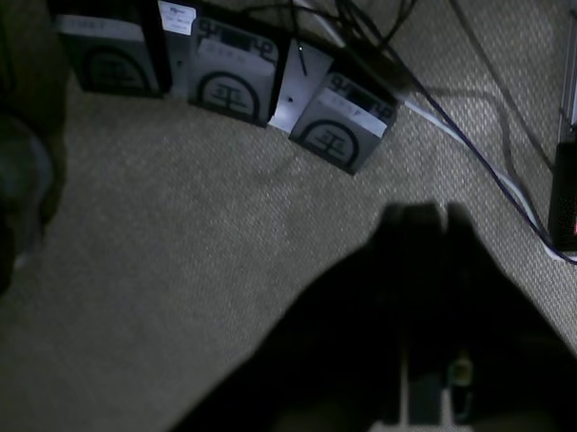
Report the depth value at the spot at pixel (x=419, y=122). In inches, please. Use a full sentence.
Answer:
The distance between the lens and the spot at pixel (x=419, y=122) is 24.7 inches.
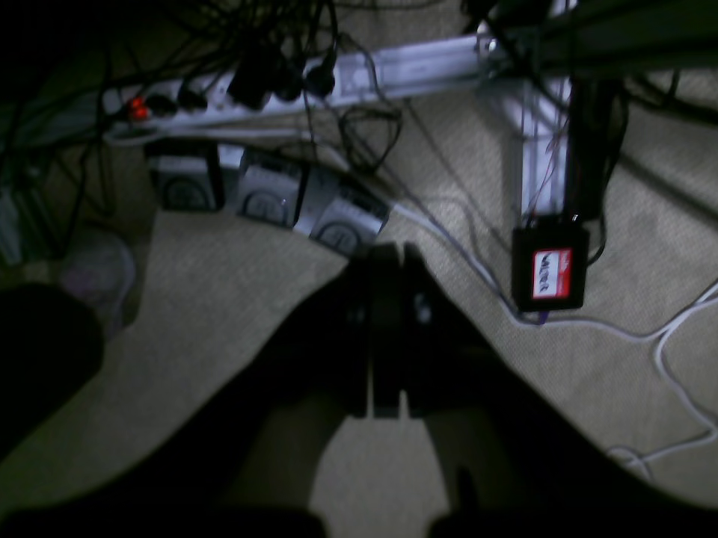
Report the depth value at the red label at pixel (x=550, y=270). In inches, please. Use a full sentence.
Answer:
The distance between the lens and the red label at pixel (x=550, y=270) is 22.9 inches.
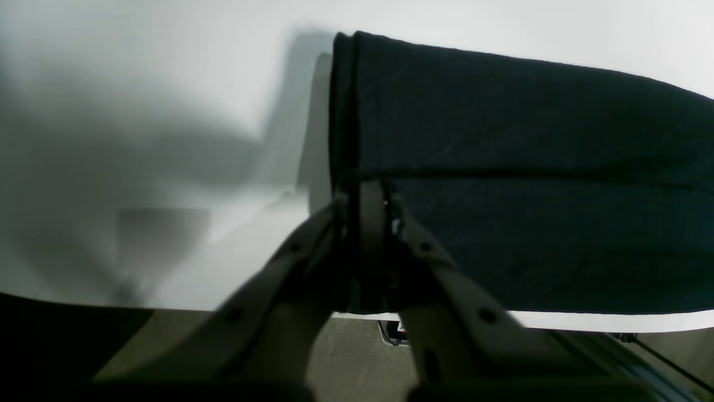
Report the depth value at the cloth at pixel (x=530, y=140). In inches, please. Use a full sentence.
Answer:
The distance between the lens and the cloth at pixel (x=530, y=140) is 7.4 inches.
